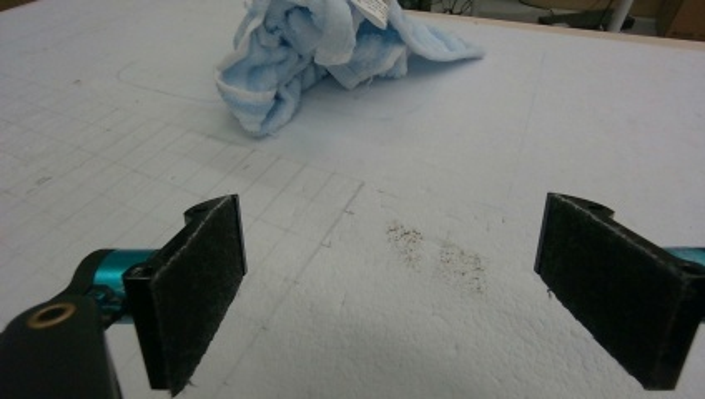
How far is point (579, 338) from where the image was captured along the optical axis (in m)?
0.136

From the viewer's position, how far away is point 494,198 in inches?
7.50

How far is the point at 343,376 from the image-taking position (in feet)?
0.433

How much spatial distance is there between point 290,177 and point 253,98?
0.056 meters

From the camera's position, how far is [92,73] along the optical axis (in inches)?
12.93

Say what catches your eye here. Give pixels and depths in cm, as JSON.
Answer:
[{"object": "towel", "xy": [321, 59], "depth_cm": 22.5}]

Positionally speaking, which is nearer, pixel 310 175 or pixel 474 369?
pixel 474 369

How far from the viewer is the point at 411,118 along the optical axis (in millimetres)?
248

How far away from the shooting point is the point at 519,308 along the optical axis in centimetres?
14.6

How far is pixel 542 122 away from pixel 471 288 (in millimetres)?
143

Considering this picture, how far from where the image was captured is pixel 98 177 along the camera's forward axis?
0.726 ft

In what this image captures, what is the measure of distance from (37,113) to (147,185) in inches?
6.06

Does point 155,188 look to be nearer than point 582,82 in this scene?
Yes

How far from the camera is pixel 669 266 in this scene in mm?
63

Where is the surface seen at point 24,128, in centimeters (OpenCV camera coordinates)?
(-24.3, -5.2, 26.6)

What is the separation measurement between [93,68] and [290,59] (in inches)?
8.76

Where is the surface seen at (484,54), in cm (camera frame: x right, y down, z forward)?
(11.5, -12.6, 31.2)

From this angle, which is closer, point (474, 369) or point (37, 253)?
point (474, 369)
